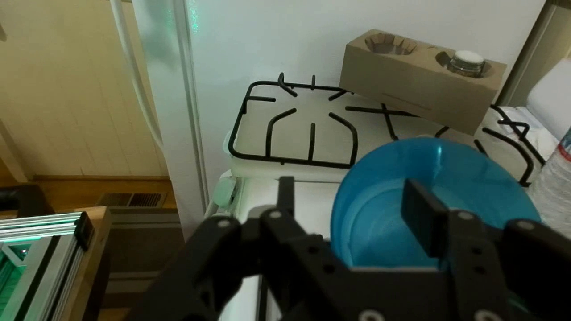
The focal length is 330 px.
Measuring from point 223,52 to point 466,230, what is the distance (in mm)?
588

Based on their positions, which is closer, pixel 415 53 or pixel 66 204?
pixel 415 53

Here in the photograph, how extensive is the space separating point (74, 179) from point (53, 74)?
59.7 centimetres

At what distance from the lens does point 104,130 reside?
1.556 meters

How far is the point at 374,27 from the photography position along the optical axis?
0.598 metres

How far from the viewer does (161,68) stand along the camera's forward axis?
2.080 feet

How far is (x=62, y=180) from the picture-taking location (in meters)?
1.723

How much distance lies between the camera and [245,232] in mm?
121

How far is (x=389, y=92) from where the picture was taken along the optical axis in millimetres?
497

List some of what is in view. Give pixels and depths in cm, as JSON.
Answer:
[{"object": "blue bowl", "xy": [455, 189], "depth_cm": 20.3}]

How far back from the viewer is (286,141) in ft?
1.488

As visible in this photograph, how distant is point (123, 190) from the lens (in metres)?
1.678

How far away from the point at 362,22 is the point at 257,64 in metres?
0.209

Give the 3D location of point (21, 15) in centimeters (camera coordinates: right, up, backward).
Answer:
(-100.8, 55.4, -124.0)

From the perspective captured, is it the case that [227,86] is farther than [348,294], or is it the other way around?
[227,86]

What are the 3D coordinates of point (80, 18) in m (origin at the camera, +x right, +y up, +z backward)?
(-0.790, 0.545, -1.247)

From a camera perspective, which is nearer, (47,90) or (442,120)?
(442,120)

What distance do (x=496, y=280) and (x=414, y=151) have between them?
129 millimetres
